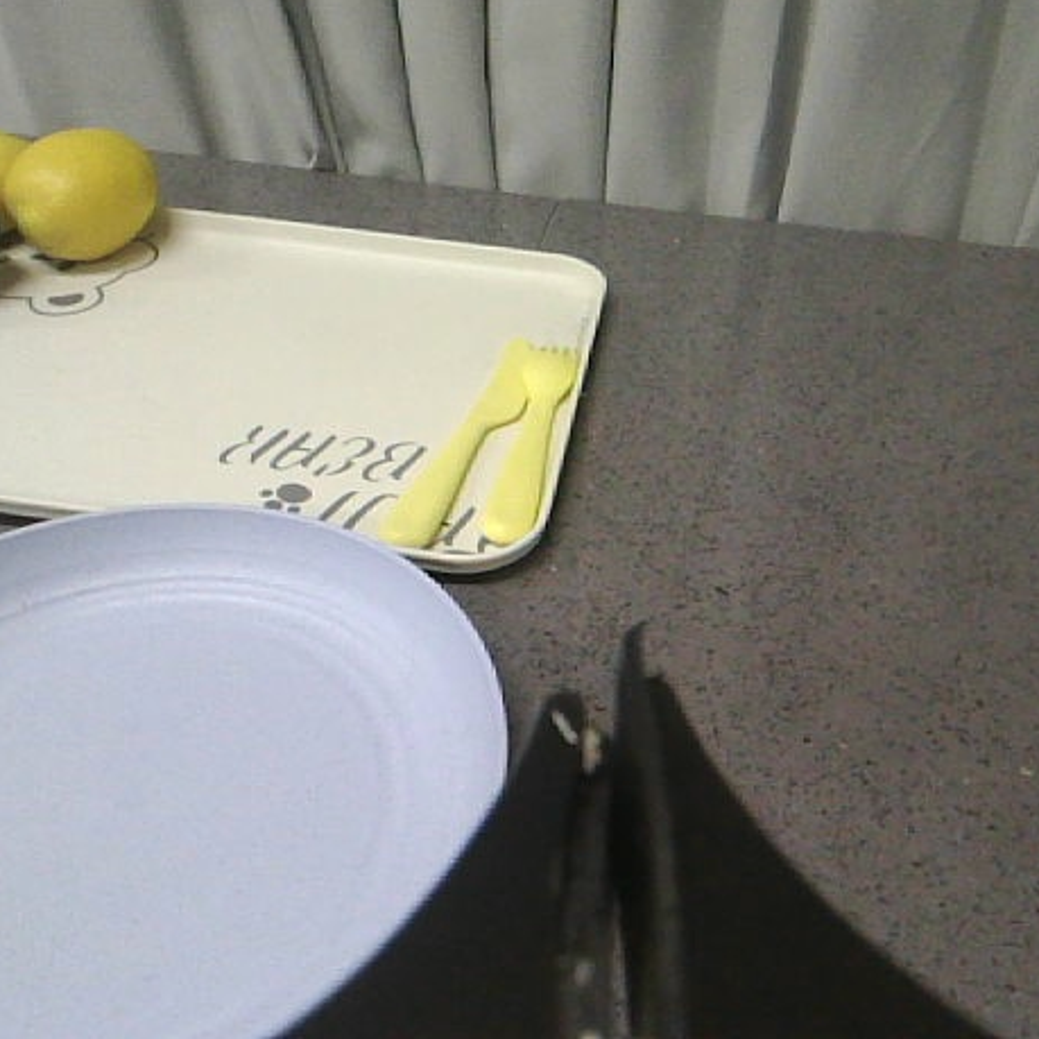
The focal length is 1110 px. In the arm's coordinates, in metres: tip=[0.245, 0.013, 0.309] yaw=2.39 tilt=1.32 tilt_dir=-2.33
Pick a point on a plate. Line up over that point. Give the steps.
Plate: at (191, 743)
Where the gripper would land: below the picture
Error right in the picture ~ -0.126 m
Error up in the picture ~ 0.167 m
Picture right, in the arm's axes = (cos(yaw), sin(yaw)) = (cos(2.39), sin(2.39)) = (-0.731, 0.683)
Picture up, in the arm's axes = (-sin(yaw), cos(yaw)) = (-0.683, -0.731)
Move = error right * picture right + error up * picture up = -0.126 * (-0.731, 0.683) + 0.167 * (-0.683, -0.731) = (-0.022, -0.208) m
Target = tip + move = (0.245, 0.013) + (-0.022, -0.208) = (0.223, -0.195) m
Distance to move = sqrt((-0.022)**2 + (-0.208)**2) = 0.209 m
Already lined up (within 0.02 m)? 0.209 >= 0.02, so no
